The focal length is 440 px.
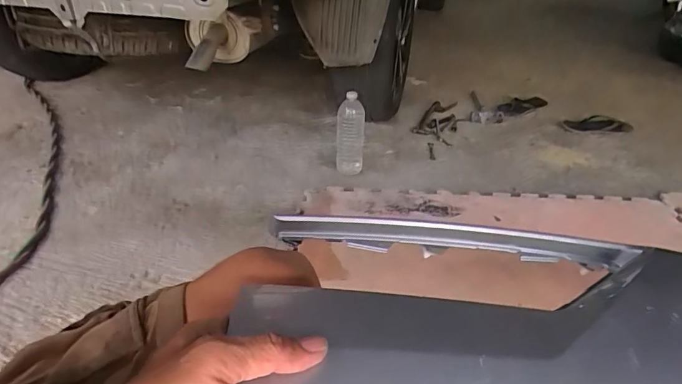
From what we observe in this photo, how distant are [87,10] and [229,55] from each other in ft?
1.167

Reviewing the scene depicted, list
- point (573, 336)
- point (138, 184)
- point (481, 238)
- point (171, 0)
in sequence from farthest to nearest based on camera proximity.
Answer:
point (138, 184) → point (171, 0) → point (481, 238) → point (573, 336)

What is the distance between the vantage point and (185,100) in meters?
1.944

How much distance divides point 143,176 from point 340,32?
76.5cm

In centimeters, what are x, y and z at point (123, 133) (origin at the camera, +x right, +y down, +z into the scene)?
(-76.8, -20.6, 154.5)

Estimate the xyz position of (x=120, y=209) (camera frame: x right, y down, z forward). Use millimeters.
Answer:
(-606, 47, 1203)

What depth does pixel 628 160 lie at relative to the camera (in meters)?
1.533

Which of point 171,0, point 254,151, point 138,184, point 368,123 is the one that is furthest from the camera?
point 368,123

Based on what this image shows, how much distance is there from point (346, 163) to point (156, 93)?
1080mm

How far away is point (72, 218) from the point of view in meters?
1.143

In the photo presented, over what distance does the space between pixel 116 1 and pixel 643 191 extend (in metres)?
1.589

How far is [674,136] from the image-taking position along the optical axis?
5.552 feet

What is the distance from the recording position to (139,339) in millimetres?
314

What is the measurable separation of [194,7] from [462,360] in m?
0.985

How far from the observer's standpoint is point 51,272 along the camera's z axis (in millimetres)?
953

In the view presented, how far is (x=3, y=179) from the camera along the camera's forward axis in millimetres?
1288

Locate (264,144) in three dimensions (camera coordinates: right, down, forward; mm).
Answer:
(-272, -166, 1545)

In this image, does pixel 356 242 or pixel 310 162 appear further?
pixel 310 162

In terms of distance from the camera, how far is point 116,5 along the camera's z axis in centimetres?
101.0

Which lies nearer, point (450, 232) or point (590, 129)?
point (450, 232)

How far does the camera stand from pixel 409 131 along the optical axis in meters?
1.662

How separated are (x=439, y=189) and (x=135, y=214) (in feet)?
2.787
